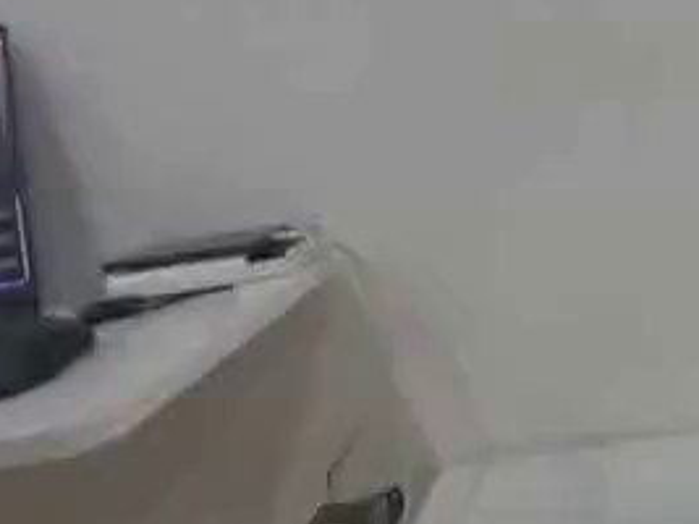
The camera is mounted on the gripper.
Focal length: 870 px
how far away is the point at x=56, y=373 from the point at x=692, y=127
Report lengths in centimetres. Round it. 48 centimetres
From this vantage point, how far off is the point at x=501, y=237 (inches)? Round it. 28 inches
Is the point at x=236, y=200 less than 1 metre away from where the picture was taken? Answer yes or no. Yes
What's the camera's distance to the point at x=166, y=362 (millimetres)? 550 millimetres
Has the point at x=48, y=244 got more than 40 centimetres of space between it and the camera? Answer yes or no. Yes
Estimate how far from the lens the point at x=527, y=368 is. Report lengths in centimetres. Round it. 74 centimetres
